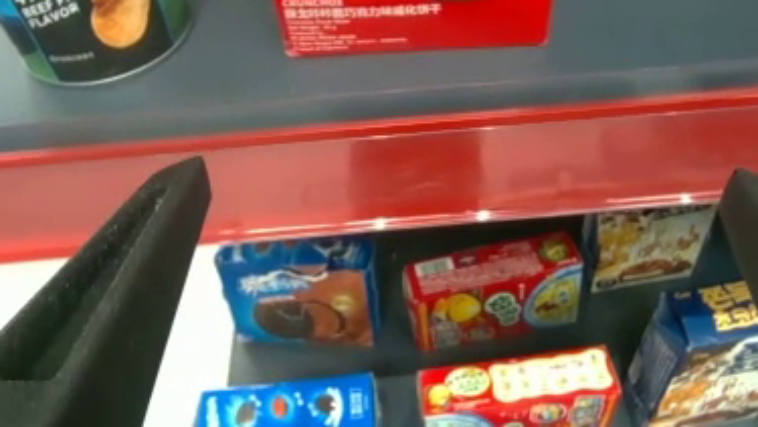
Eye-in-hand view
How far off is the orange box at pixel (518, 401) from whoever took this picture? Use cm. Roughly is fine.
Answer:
47 centimeters
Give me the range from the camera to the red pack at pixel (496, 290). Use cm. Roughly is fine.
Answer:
56 centimeters
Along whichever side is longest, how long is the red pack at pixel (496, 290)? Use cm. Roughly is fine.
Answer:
15 centimeters
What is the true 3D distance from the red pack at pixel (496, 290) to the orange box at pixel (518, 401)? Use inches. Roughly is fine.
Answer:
4 inches
